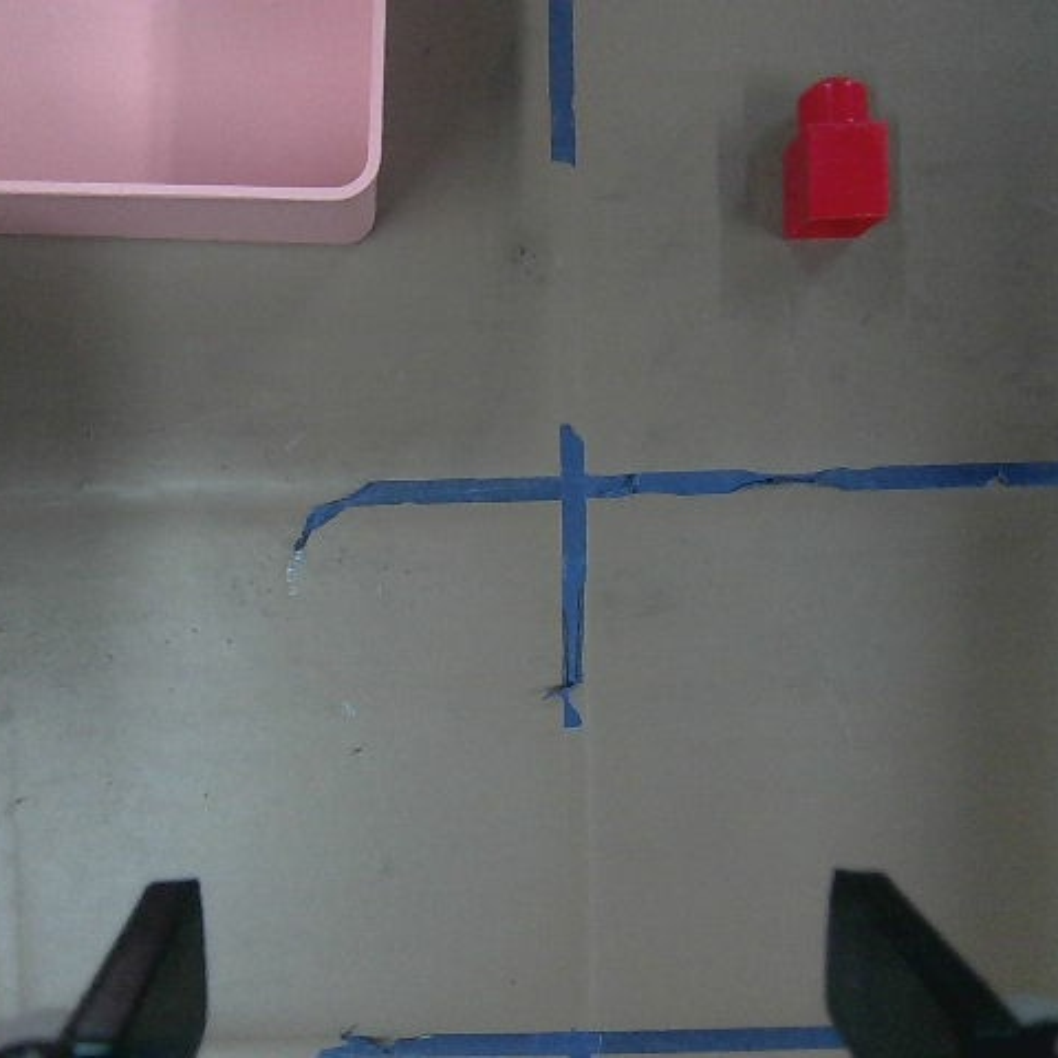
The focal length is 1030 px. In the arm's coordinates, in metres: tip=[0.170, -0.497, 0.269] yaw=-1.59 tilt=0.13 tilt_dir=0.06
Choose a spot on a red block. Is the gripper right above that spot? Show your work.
Red block: at (838, 155)
Going straight down, the gripper lands at: (473, 678)
Offset right in the image ≈ 0.143 m
Offset up in the image ≈ 0.202 m
Image right, in the arm's axes = (cos(yaw), sin(yaw)) = (cos(-1.59), sin(-1.59)) = (-0.019, -1.000)
Image up, in the arm's axes = (-sin(yaw), cos(yaw)) = (1.000, -0.019)
Move = offset right × image right + offset up × image up = 0.143 × (-0.019, -1.000) + 0.202 × (1.000, -0.019) = (0.199, -0.147) m
Goal = tip + move = (0.170, -0.497) + (0.199, -0.147) = (0.369, -0.644) m
Distance to move = √(0.199² + (-0.147)²) = 0.247 m
Lined up (within 0.02 m)? 0.247 ≥ 0.02, so no
